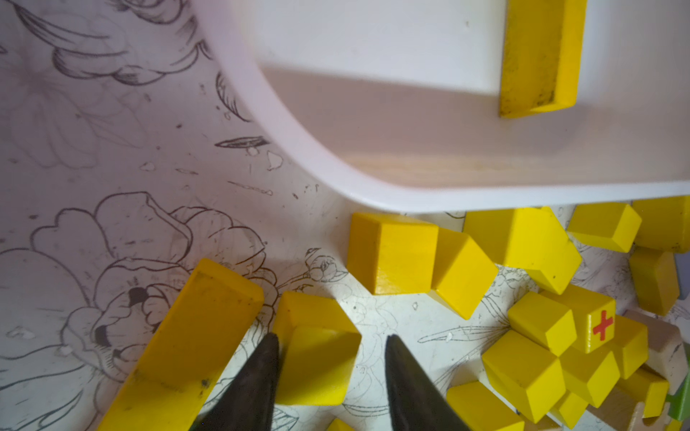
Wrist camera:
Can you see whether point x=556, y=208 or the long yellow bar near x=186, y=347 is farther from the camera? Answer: Point x=556, y=208 is deeper.
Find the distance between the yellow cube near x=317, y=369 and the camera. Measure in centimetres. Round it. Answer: That's 9 centimetres.
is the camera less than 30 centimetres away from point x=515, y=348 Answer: Yes
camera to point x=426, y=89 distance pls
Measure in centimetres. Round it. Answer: 12 centimetres from the camera.
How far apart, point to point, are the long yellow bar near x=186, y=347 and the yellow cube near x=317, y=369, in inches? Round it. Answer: They're about 2 inches apart.
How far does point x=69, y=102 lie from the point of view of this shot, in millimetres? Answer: That's 85 millimetres.
